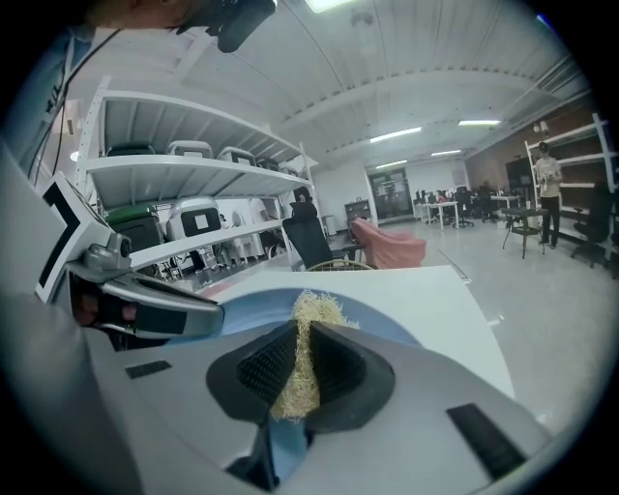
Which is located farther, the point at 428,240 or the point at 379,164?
the point at 379,164

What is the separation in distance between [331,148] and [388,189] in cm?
270.4

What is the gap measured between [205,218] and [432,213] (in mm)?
6010

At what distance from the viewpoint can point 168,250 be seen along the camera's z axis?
49.5 cm

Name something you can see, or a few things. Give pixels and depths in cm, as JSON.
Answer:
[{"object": "plate", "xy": [246, 304], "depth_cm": 14.4}, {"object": "sponge", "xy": [302, 353], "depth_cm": 10.4}]

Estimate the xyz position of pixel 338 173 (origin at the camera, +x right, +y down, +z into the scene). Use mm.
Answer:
(1208, -2722, 4721)

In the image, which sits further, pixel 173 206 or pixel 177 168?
pixel 173 206

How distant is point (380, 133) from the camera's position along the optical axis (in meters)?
2.949

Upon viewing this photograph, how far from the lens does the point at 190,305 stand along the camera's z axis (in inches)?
3.97

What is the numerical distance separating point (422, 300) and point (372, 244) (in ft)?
3.730

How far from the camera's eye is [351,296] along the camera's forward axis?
0.343 m

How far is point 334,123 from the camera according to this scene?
7.959 ft

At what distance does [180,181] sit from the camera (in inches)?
28.93

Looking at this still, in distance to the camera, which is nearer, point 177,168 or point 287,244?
point 177,168

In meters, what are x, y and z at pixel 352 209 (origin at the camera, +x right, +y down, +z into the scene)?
(1.666, -1.448, 4.848)

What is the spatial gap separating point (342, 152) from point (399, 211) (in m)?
3.079

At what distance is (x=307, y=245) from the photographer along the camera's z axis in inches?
46.79

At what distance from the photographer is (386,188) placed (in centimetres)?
476.8
